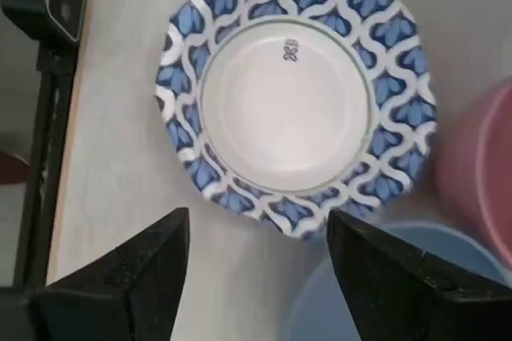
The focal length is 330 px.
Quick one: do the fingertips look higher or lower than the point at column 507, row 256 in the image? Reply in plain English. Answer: The fingertips are higher in the image.
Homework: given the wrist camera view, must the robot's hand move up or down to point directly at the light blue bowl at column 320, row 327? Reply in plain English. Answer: Down.
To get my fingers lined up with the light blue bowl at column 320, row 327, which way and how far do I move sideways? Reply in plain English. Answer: Estimate: 4.8 cm to the right.
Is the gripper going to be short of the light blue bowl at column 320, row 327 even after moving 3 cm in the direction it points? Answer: yes
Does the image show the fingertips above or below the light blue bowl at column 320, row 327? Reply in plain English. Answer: In the image, the fingertips are above the light blue bowl at column 320, row 327.
